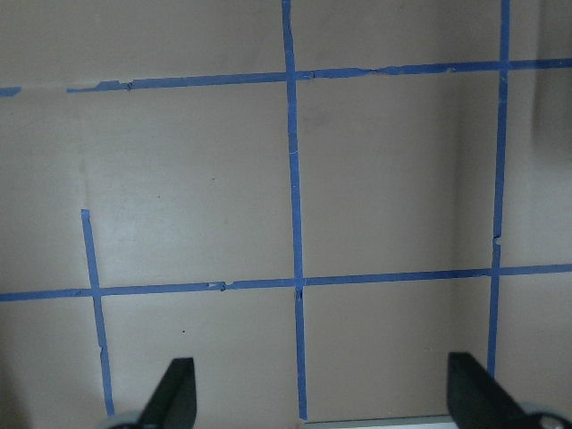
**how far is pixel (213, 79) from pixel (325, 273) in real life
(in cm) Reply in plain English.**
Somewhere around 25.9 cm.

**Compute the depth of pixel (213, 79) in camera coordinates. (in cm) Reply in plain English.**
Roughly 45.9 cm.

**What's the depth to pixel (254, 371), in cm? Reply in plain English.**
Its depth is about 52.1 cm.

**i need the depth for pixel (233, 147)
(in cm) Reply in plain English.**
About 47.2 cm.

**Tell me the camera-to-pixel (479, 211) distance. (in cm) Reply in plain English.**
Estimated at 48.8 cm.

